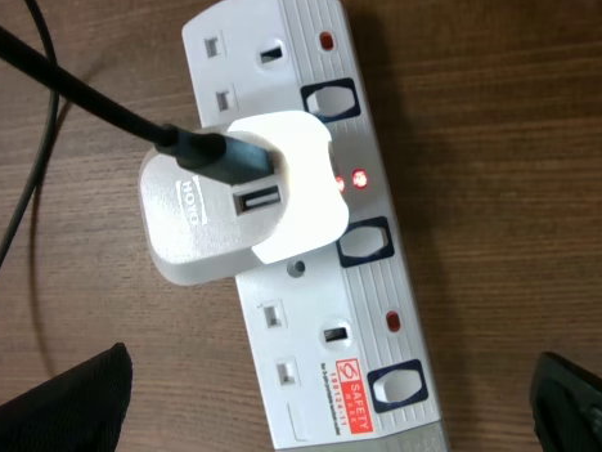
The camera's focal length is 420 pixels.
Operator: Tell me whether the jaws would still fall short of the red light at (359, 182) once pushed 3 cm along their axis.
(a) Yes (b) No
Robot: (a)
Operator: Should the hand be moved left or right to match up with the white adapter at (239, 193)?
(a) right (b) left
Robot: (b)
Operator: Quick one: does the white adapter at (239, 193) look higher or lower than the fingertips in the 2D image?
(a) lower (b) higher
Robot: (b)
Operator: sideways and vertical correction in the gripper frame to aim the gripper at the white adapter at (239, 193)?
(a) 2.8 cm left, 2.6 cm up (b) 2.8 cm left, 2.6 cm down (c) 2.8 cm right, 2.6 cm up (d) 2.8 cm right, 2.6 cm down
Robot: (a)
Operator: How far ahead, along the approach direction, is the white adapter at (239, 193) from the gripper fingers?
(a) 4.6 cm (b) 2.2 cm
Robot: (a)
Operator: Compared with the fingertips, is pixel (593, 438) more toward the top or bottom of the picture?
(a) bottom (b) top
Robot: (a)
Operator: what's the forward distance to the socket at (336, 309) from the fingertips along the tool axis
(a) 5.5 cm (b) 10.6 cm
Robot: (a)
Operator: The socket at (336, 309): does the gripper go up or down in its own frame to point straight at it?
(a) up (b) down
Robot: (b)
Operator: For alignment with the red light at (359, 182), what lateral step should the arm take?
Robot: 1.0 cm right
